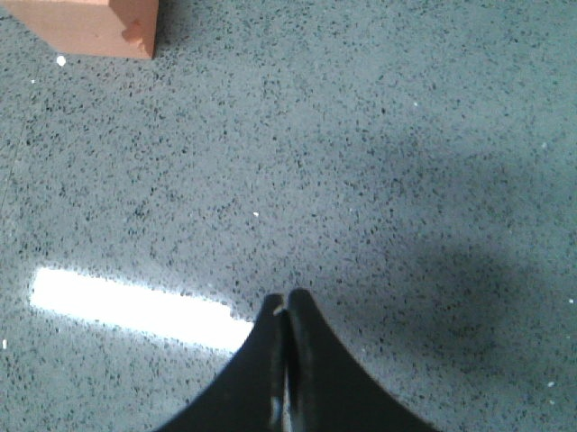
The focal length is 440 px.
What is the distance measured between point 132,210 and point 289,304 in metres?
0.188

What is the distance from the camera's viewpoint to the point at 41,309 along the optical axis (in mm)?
264

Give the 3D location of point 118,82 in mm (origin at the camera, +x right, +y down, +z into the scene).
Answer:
(-103, -76, 277)

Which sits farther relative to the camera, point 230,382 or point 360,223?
point 360,223

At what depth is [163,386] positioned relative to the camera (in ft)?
0.838

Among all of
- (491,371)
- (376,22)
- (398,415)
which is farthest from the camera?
(376,22)

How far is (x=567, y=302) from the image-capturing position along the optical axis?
0.822 feet

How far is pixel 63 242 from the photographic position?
26.7 centimetres

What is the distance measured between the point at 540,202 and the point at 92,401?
281mm

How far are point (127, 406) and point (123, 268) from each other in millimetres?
78

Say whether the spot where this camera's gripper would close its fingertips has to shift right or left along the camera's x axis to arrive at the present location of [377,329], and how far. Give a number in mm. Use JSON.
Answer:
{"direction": "right", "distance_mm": 49}

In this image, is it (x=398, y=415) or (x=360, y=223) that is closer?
(x=398, y=415)

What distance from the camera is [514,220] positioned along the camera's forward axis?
10.11 inches

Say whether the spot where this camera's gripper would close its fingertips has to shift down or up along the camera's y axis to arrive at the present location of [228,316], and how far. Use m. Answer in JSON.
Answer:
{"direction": "down", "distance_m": 0.032}

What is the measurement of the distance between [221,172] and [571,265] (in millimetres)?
208

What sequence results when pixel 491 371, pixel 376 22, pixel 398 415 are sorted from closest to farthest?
pixel 398 415
pixel 491 371
pixel 376 22

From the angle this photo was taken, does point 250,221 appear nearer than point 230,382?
No

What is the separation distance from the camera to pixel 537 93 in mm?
264

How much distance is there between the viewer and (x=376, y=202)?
0.858 feet

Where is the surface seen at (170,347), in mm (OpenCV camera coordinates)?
(-66, 82, 258)

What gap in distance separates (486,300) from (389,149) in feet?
0.333

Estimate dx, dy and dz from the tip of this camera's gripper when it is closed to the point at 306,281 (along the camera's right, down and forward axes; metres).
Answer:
(0.009, 0.012, 0.142)

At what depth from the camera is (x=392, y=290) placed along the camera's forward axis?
0.838 ft

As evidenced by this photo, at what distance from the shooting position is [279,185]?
26.5 centimetres

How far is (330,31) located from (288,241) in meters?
0.131

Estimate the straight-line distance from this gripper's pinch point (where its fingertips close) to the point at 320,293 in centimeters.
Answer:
14.3

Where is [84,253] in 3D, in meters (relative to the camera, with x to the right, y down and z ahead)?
(-0.120, 0.028, 0.266)
